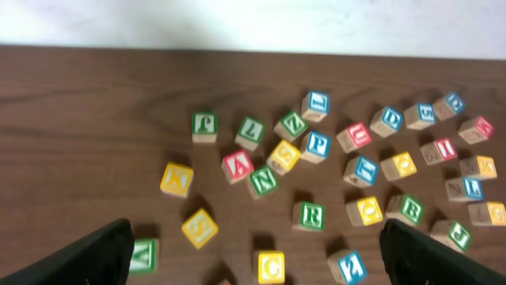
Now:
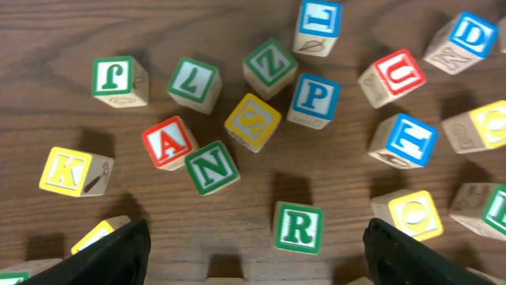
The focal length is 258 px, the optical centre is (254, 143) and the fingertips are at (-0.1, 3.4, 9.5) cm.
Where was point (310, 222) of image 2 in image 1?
[318, 213]
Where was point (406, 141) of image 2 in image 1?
[364, 171]
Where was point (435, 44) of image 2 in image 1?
[374, 120]
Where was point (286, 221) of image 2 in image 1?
[305, 212]
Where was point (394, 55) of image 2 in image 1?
[356, 125]
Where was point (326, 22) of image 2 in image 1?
[322, 104]
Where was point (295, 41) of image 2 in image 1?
[304, 112]
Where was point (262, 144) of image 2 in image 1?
[290, 169]
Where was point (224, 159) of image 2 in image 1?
[271, 176]
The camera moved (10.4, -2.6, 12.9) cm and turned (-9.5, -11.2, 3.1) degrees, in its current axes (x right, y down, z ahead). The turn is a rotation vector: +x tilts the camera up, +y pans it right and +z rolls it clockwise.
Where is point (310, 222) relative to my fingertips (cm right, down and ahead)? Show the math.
Match in image 1: (318, 213)
Lens distortion: small
Without the rotation = (318, 213) rotated by (9.5, 11.2, -3.1) degrees = (375, 167)
Disparity in x = 375 − 310 = 65 px
Pixels from centre = 375 − 254 = 121 px
Depth = (focal length × move right − pixels from centre × move ahead) ÷ disparity = (258 × 10.4 − 121 × 12.9) ÷ 65 = (2683.2 − 1560.9) ÷ 65 = 1122.3 ÷ 65 = 17.3 cm
Right of the camera = (x − centre x) × depth ÷ focal length = (310 − 254) × 17.3 ÷ 258 = 3.8 cm
Down from the camera = (y − centre y) × depth ÷ focal length = (222 − 143) × 17.3 ÷ 258 = 5.3 cm
Offset = (right, down, depth) − fingertips = (3.8, 5.3, 17.3) − (-0.1, 3.4, 9.5) = (3.9, 1.9, 7.8) cm
Between the fingers? no
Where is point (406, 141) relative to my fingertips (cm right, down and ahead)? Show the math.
Match in image 1: (364, 171)
Lens distortion: small
Without the rotation = (364, 171) rotated by (9.5, 11.2, -3.1) degrees = (430, 121)
Disparity in x = 430 − 406 = 24 px
Pixels from centre = 430 − 254 = 176 px
Depth = (focal length × move right − pixels from centre × move ahead) ÷ disparity = (258 × 10.4 − 176 × 12.9) ÷ 24 = (2683.2 − 2270.4) ÷ 24 = 412.8 ÷ 24 = 17.2 cm
Right of the camera = (x − centre x) × depth ÷ focal length = (406 − 254) × 17.2 ÷ 258 = 10.1 cm
Down from the camera = (y − centre y) × depth ÷ focal length = (141 − 143) × 17.2 ÷ 258 = -0.1 cm
Offset = (right, down, depth) − fingertips = (10.1, -0.1, 17.2) − (-0.1, 3.4, 9.5) = (10.2, -3.5, 7.7) cm
Between the fingers? no
